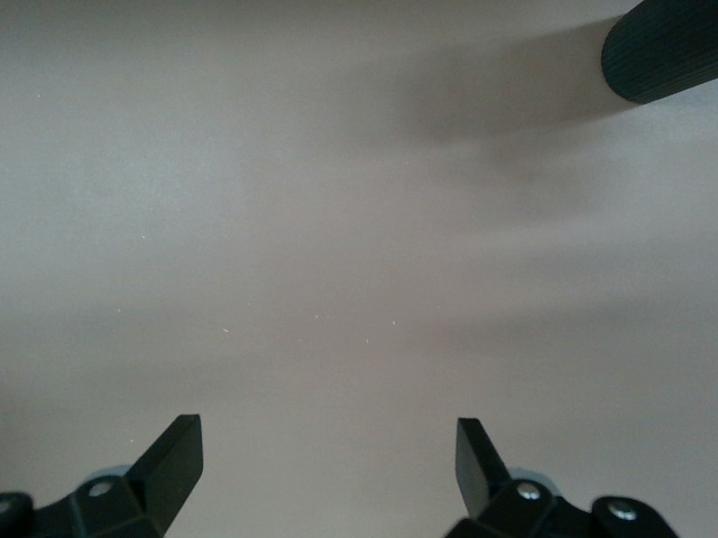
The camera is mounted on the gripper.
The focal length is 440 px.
alignment move for the black cylinder at (659, 53)? right 26.8 centimetres and up 22.2 centimetres
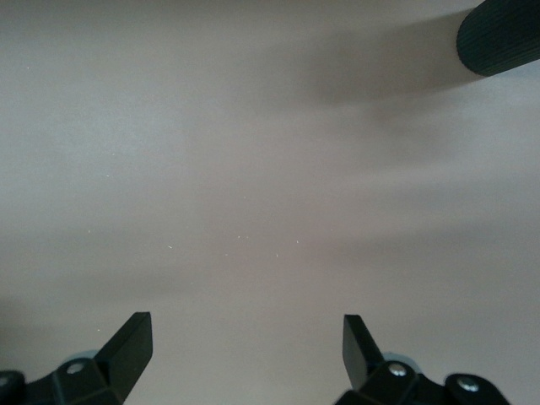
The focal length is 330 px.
alignment move for the black cylinder at (499, 33)? right 26.9 centimetres and up 22.7 centimetres
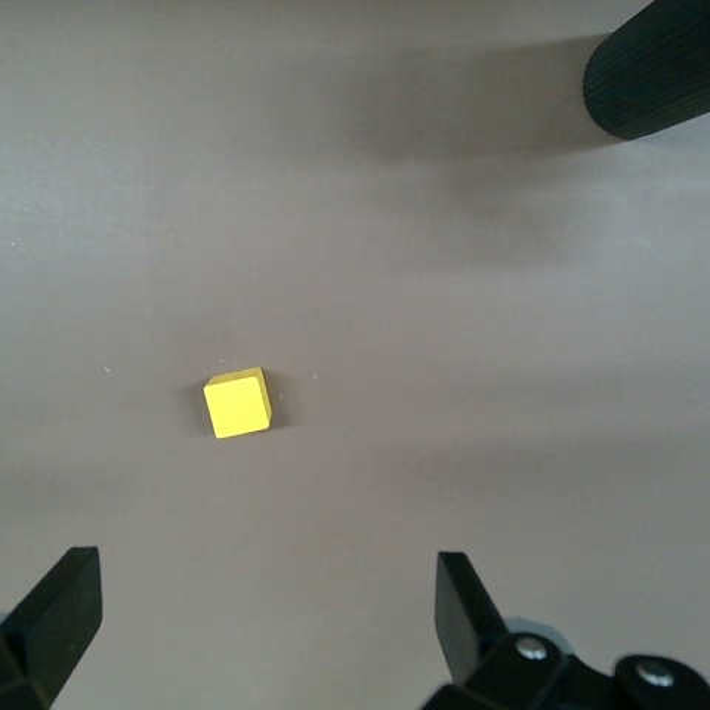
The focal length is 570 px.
alignment move for the black cylinder at (687, 58)? right 26.3 centimetres and up 23.2 centimetres
